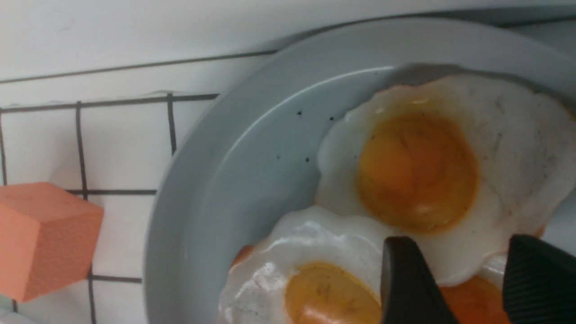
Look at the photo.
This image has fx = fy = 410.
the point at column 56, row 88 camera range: 0.190 m
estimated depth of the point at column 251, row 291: 0.147 m
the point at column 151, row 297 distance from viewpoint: 0.166 m
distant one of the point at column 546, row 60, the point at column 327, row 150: The point at column 327, row 150
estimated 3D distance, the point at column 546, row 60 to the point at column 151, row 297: 0.163 m
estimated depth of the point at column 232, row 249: 0.168 m
